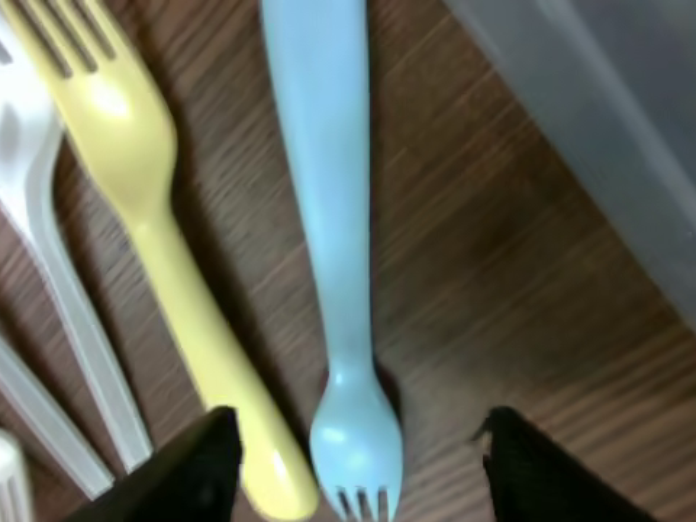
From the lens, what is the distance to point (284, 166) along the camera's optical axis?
0.116 m

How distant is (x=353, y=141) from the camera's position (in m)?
0.106

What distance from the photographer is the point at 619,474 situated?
0.434 ft

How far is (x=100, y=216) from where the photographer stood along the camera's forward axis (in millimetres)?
127

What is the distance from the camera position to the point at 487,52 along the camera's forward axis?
10.1 cm

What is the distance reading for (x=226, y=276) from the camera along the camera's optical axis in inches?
5.04

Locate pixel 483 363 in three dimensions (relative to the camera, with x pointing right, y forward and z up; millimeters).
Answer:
(37, 126, -28)

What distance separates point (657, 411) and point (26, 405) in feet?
0.608

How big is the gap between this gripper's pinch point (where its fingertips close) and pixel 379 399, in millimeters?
33

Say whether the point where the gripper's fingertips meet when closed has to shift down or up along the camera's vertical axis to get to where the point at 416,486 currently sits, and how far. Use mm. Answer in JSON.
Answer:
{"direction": "down", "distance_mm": 36}

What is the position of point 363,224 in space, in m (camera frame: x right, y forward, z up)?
(0.004, 0.115, 0.009)

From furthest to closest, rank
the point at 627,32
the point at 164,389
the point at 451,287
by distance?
the point at 164,389 > the point at 451,287 > the point at 627,32

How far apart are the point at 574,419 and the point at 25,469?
6.99 inches

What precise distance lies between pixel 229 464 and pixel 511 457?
2.03 inches

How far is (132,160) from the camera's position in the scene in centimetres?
11.5

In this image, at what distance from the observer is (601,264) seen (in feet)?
0.370

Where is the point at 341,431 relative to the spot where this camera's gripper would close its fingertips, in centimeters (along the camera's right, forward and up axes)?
(-0.5, 3.1, -1.2)

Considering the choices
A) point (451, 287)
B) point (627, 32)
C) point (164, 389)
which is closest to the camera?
point (627, 32)

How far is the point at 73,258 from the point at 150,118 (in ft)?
0.161

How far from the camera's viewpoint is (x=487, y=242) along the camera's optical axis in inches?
4.53

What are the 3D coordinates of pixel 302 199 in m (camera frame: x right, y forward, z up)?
(-0.011, 0.114, 0.015)

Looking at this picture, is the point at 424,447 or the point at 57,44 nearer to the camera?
the point at 57,44

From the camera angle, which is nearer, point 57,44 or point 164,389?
point 57,44

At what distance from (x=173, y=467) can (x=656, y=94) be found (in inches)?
4.61

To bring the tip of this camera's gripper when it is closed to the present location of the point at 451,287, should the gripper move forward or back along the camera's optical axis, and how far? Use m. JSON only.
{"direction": "forward", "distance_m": 0.025}
